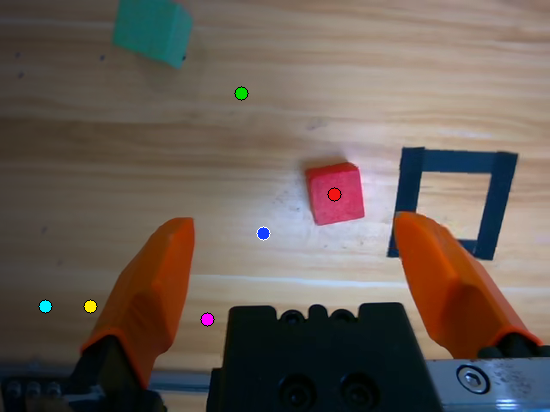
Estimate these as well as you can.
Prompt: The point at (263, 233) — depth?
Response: 31.6 cm

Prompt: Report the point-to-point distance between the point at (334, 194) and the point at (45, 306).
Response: 30.9 cm

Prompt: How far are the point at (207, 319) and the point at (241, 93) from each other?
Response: 22.0 cm

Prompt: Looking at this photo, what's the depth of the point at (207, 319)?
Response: 34.1 cm

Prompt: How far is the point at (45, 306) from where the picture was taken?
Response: 34.0 cm

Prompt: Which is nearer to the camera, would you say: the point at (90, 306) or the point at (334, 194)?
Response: The point at (334, 194)

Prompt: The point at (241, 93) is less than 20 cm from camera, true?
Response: No

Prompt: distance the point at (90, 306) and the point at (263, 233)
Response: 19.2 cm

